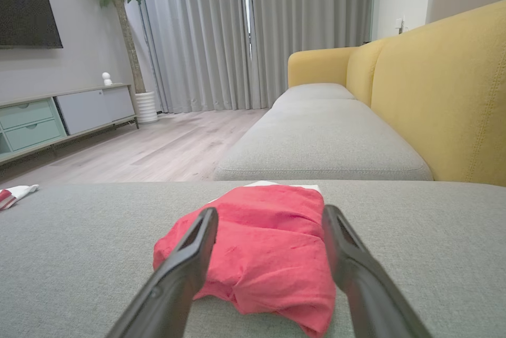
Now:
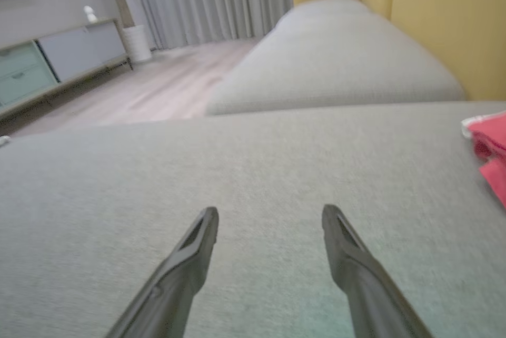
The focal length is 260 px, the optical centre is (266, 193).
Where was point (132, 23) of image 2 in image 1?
[143, 90]
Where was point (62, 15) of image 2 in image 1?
[81, 78]
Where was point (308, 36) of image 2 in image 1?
[302, 117]
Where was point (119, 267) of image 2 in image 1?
hidden
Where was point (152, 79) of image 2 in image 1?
[156, 139]
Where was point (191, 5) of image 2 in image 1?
[199, 79]
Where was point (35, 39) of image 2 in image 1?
[54, 96]
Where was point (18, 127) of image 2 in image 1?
[21, 172]
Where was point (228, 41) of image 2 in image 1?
[229, 111]
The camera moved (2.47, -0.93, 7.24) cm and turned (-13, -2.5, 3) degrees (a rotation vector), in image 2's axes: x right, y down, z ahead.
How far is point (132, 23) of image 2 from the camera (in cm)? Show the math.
Match in image 1: (143, 90)
Lens distortion: small
Corrected for the turn = (143, 90) rotated by (13, 2.5, -3) degrees = (135, 24)
Disparity in x = 135 - 132 = 3 px, too small to triangulate
Depth by eye ≈ 286.2 cm
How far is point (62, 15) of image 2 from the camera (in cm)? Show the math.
Match in image 1: (81, 78)
Lens distortion: too large to triangulate
Depth by eye ≈ 230.7 cm
